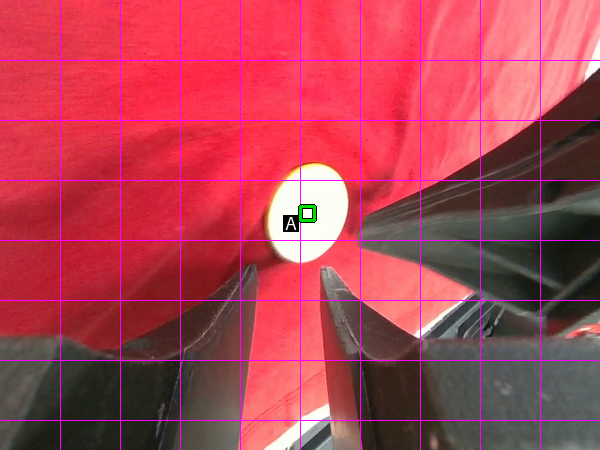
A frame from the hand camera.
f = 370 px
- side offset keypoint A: 0.008 m right
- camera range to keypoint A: 0.158 m
